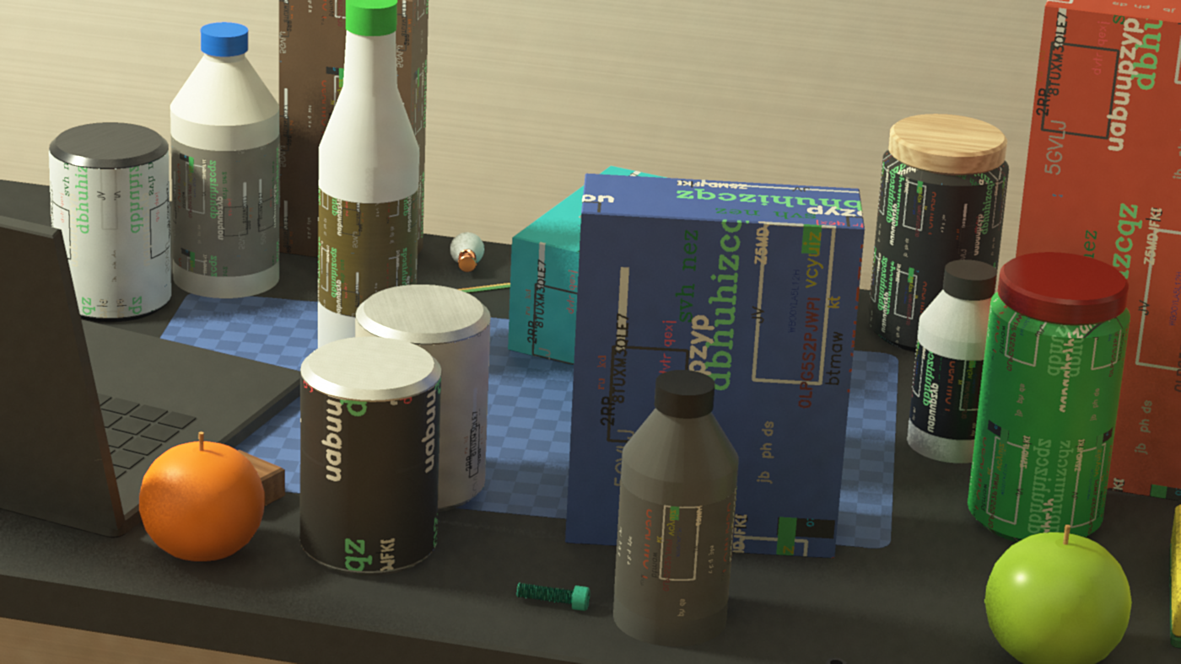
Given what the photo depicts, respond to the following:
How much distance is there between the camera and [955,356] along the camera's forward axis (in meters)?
1.64

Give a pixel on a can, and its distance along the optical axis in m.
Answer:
(369, 455), 1.474 m

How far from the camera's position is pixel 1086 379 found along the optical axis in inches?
60.10

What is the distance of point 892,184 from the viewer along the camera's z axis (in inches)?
69.59

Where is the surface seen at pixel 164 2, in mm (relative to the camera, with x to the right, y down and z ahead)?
(-322, -249, 2146)

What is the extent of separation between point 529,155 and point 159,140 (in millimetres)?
420

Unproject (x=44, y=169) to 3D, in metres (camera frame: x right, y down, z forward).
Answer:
(-0.429, -0.128, 2.225)

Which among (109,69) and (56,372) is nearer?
(56,372)

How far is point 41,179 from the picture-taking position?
222.9 cm

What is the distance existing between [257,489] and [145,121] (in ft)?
2.46

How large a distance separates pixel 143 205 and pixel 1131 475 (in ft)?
2.05

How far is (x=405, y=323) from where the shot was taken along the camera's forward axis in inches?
60.62

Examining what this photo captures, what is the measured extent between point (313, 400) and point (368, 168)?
239 millimetres

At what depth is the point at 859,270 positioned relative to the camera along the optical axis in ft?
4.84

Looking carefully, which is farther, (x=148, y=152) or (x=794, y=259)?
(x=148, y=152)

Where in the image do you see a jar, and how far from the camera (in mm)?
[1048,395], 1529 mm

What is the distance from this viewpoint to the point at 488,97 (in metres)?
2.12

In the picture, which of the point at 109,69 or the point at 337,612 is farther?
the point at 109,69

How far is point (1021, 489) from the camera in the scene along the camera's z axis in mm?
1556
